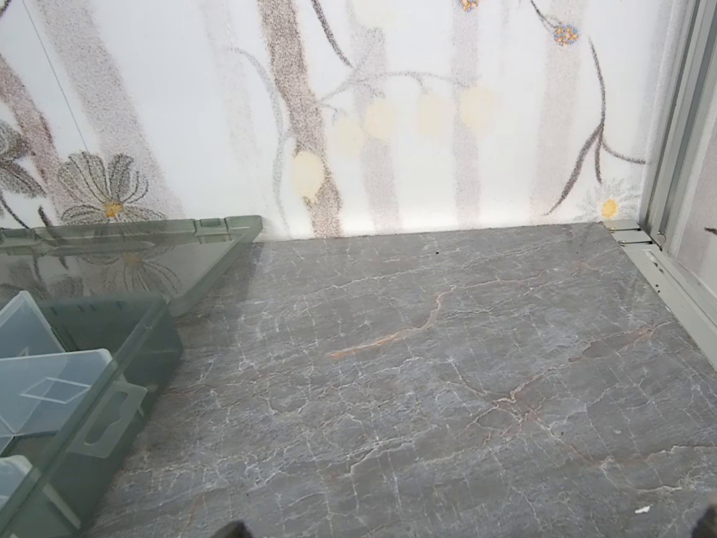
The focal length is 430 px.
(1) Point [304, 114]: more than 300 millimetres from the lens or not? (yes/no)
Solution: yes
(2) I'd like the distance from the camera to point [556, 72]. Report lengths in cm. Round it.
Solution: 43 centimetres
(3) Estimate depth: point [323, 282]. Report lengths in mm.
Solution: 411 millimetres
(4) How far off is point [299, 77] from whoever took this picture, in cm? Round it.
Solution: 46 centimetres
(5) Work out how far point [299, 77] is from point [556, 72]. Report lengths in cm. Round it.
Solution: 26 centimetres
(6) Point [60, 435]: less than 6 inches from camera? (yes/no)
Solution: no
